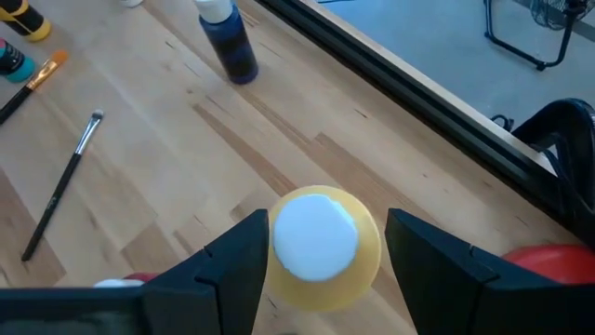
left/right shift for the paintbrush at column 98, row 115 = 23cm to the left.
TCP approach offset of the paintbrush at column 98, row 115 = 22cm.
